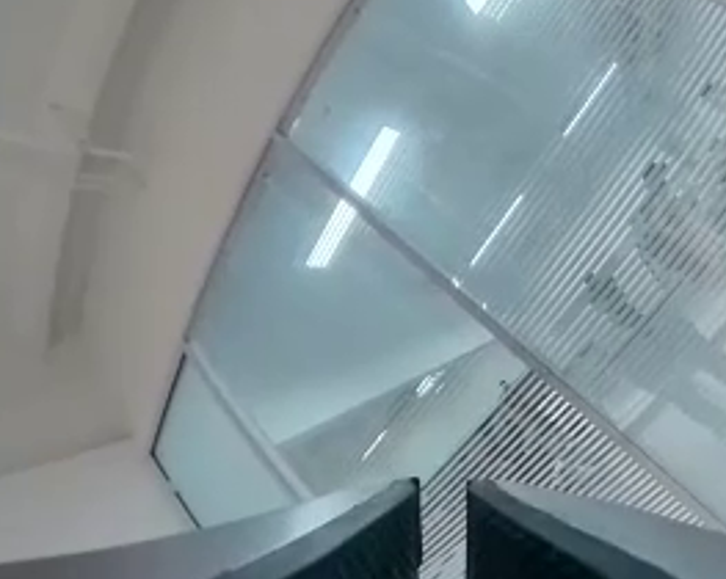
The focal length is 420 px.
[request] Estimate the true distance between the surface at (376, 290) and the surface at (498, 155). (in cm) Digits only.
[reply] 46.8
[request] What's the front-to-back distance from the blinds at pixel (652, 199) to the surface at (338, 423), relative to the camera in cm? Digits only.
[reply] 51.4
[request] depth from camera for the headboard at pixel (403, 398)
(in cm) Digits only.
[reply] Not found
